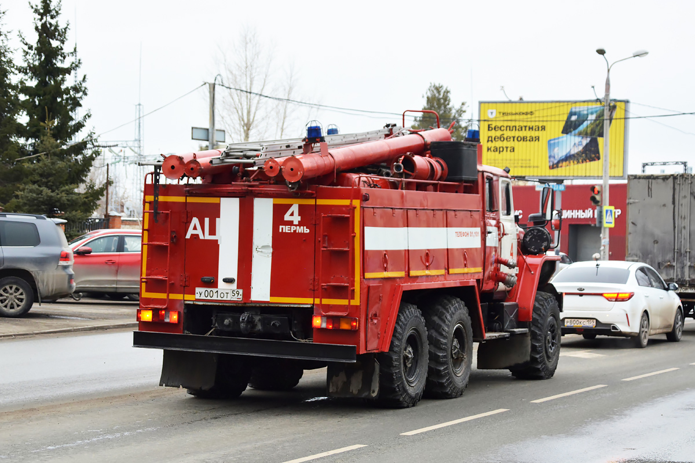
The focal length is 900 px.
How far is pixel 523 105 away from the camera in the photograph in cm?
4831

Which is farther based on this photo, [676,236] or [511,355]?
[676,236]

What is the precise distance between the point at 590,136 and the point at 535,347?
37174 millimetres

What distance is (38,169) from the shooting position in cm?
3058

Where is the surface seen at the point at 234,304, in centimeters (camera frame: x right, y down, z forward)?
(-113, 73, 895)

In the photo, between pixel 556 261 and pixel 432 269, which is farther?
pixel 556 261

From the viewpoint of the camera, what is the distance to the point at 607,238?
31.6 meters

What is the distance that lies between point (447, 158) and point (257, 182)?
273cm

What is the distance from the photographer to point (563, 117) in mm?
47594

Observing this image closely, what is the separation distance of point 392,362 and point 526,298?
369 cm

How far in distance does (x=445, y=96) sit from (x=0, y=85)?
4684cm

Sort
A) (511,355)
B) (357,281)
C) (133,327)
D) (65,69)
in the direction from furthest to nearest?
(65,69) > (133,327) > (511,355) > (357,281)

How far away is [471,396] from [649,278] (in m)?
8.66

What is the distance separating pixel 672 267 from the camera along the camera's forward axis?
20688mm

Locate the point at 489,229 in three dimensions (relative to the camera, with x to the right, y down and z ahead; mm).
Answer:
(1789, -26, 11281)

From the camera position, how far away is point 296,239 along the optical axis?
8781 millimetres

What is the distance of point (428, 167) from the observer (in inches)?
399

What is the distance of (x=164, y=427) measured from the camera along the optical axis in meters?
8.12

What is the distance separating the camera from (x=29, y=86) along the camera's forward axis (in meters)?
38.5

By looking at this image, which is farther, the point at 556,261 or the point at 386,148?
the point at 556,261

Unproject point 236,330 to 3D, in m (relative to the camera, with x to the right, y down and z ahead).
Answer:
(-1.13, 1.01, 9.10)

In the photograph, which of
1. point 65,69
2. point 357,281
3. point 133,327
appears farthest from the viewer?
point 65,69

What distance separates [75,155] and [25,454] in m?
34.3
